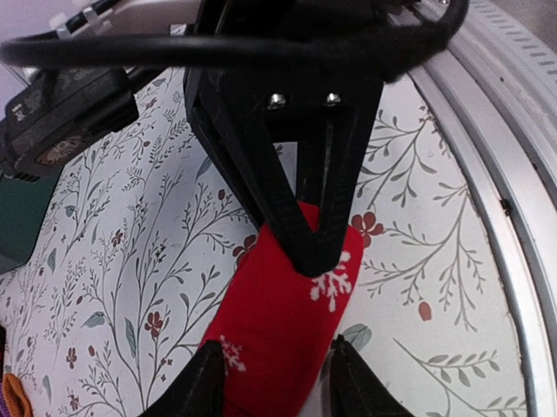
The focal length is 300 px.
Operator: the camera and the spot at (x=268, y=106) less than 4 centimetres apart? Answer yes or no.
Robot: no
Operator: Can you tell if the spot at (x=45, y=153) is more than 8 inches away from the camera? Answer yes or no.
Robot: no
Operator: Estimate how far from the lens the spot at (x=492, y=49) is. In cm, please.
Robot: Somewhere near 16.0 centimetres.
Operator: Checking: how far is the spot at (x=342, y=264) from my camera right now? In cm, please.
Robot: It's about 11.2 centimetres away.
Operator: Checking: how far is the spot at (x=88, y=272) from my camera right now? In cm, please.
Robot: Close to 20.8 centimetres.
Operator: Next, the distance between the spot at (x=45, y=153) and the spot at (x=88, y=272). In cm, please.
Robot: I'd say 16.7 centimetres.
